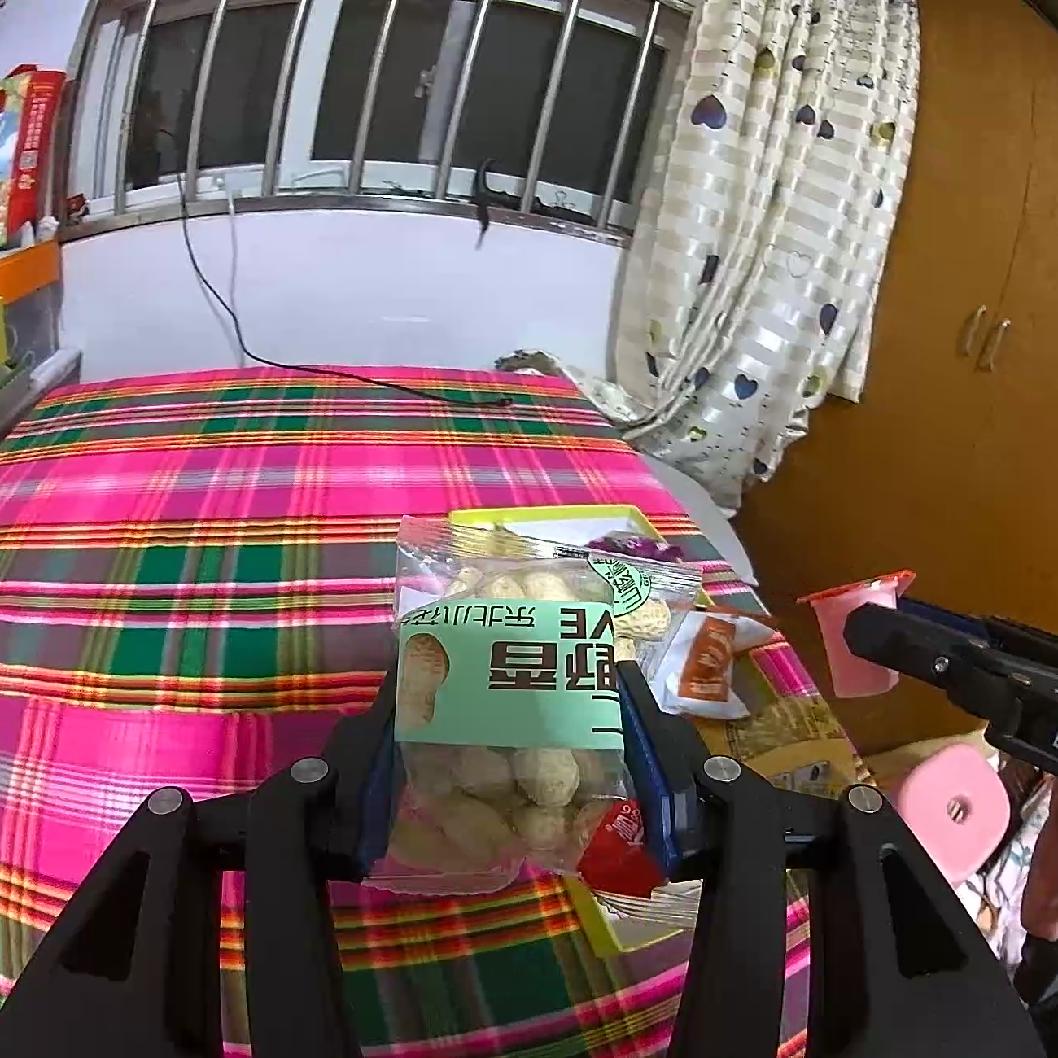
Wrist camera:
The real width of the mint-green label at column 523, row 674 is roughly 0.045 m.
